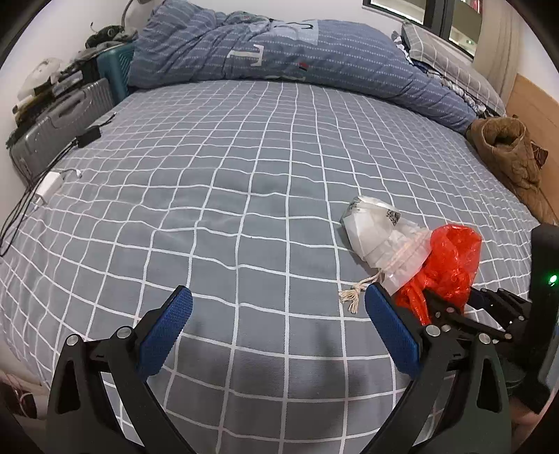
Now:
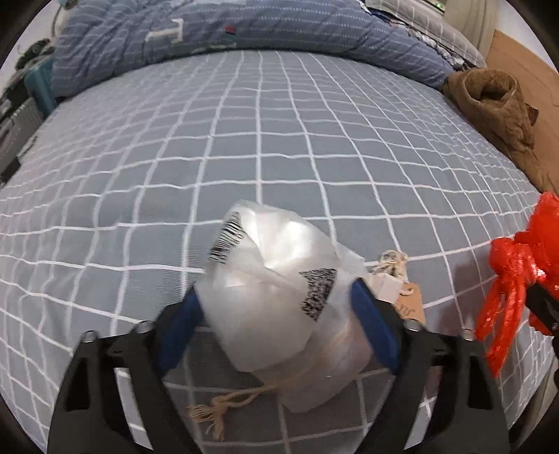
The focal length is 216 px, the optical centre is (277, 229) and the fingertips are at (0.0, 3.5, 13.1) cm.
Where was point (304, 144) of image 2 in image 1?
[377, 170]
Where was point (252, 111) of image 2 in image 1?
[339, 142]
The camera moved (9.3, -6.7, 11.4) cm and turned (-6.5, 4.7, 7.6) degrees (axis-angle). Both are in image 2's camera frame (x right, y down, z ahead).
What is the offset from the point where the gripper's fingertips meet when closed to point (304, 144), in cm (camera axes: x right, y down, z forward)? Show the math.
In image 1: (377, 170)
Lens distortion: too large to triangulate
Estimated depth ~ 20.1 cm
Right of the camera ~ 2.7 cm
Down from the camera ~ -8.5 cm
Offset = (right, down, depth) - fingertips = (2.7, -8.5, 20.1) - (0.0, 3.5, 13.1) = (2.7, -12.0, 7.0) cm
Between the fingers? no
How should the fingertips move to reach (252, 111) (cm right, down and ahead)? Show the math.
In image 1: (339, 142)
Lens distortion: too large to triangulate
Estimated depth ~ 23.7 cm
Right of the camera ~ -3.1 cm
Down from the camera ~ -14.6 cm
Offset = (right, down, depth) - fingertips = (-3.1, -14.6, 23.7) - (0.0, 3.5, 13.1) = (-3.1, -18.1, 10.6) cm
Between the fingers? no
